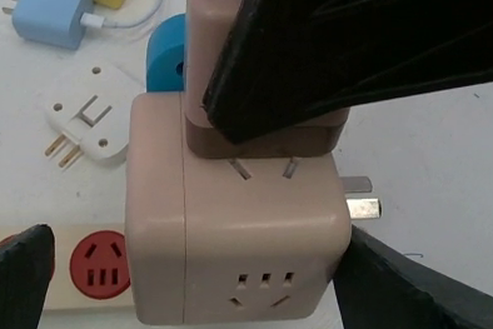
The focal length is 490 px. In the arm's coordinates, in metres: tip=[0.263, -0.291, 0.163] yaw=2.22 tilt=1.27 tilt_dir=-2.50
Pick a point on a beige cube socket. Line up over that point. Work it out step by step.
Beige cube socket: pixel (234, 240)
Where the gripper would land: (192, 232)
Error right in the image ~ 0.011 m
Error up in the image ~ -0.010 m
Image right, in the arm's axes = (cos(yaw), sin(yaw)) = (cos(2.22), sin(2.22)) = (-0.605, 0.797)
Image up, in the arm's axes = (-sin(yaw), cos(yaw)) = (-0.797, -0.605)
Move = error right * image right + error up * image up = 0.011 * (-0.605, 0.797) + (-0.010) * (-0.797, -0.605) = (0.001, 0.015) m
Goal = tip + move = (0.263, -0.291) + (0.001, 0.015) = (0.264, -0.276) m
Length of the move = sqrt(0.001**2 + 0.015**2) = 0.015 m
Lined up already (within 0.02 m)? 0.015 < 0.02, so yes
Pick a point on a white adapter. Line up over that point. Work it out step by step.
White adapter: pixel (88, 110)
Where the gripper would land: (192, 232)
Error right in the image ~ -0.072 m
Error up in the image ~ 0.115 m
Image right, in the arm's axes = (cos(yaw), sin(yaw)) = (cos(2.22), sin(2.22)) = (-0.605, 0.797)
Image up, in the arm's axes = (-sin(yaw), cos(yaw)) = (-0.797, -0.605)
Move = error right * image right + error up * image up = -0.072 * (-0.605, 0.797) + 0.115 * (-0.797, -0.605) = (-0.048, -0.127) m
Goal = tip + move = (0.263, -0.291) + (-0.048, -0.127) = (0.215, -0.418) m
Length of the move = sqrt((-0.048)**2 + (-0.127)**2) = 0.136 m
Lined up already (within 0.02 m)? 0.136 >= 0.02, so no
